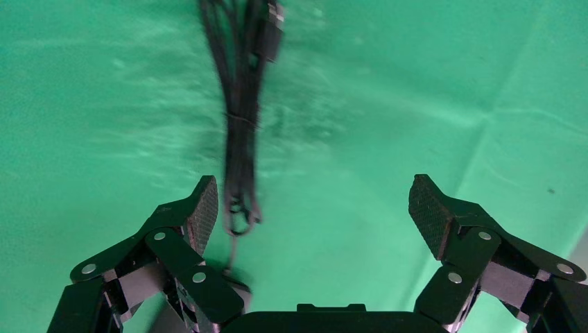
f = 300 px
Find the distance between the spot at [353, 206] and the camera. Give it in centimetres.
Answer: 21
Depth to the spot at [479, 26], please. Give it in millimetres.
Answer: 184
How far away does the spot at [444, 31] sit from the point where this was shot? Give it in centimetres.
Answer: 18
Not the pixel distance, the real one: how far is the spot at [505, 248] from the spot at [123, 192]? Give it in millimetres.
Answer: 186
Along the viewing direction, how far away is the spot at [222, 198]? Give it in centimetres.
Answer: 19
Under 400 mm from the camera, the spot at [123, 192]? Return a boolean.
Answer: true
